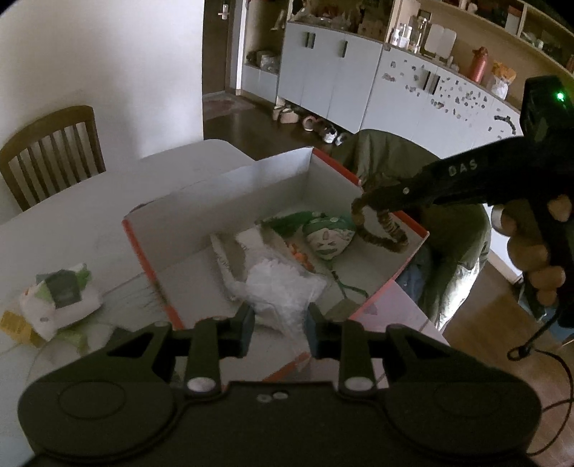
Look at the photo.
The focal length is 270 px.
the worktop at (90,201) observed depth:
412mm
farther object (the open box at (251,201) | point (183,119)):
point (183,119)
depth to point (117,349):
71mm
depth reading for point (221,239):
364mm
estimated depth of point (356,158):
793mm
